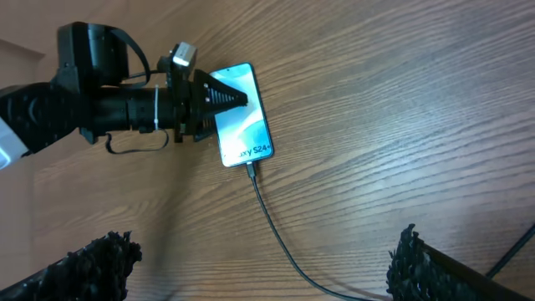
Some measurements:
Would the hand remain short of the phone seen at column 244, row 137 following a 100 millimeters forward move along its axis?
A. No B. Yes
B

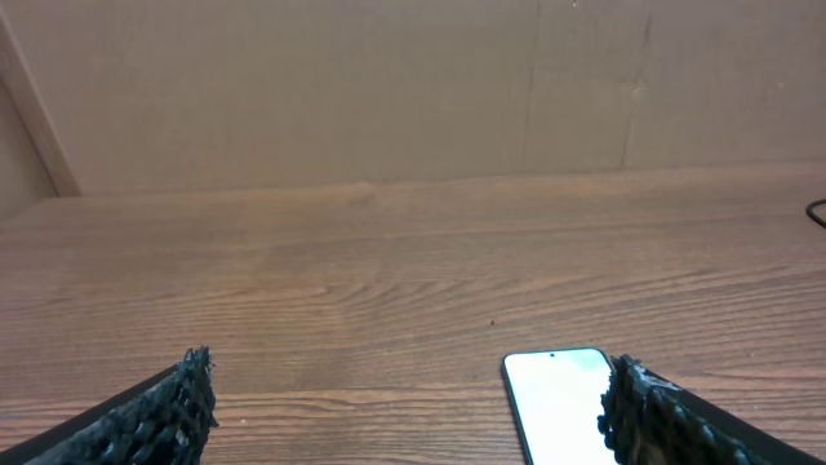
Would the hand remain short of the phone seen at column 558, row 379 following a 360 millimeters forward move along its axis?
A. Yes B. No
B

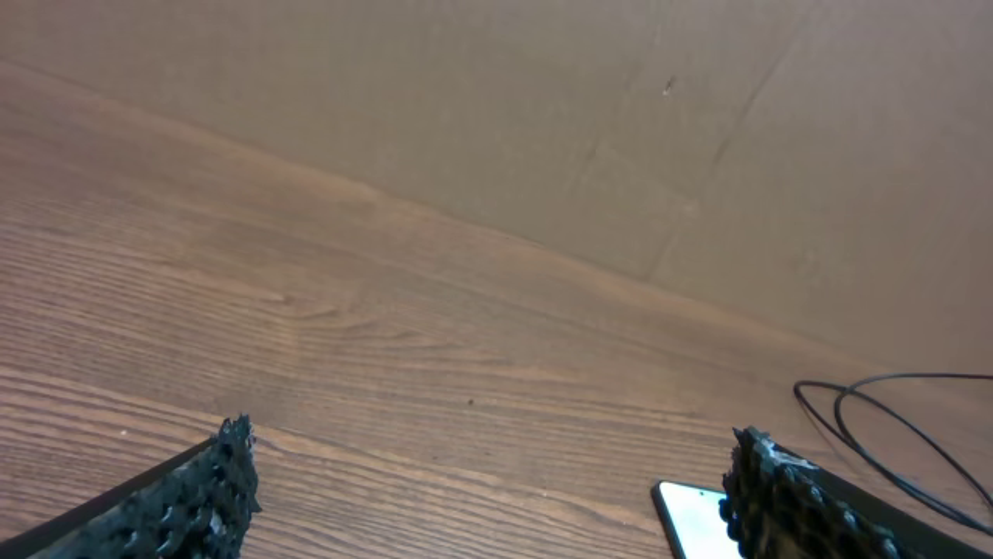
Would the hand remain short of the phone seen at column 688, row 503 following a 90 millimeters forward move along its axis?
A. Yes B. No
A

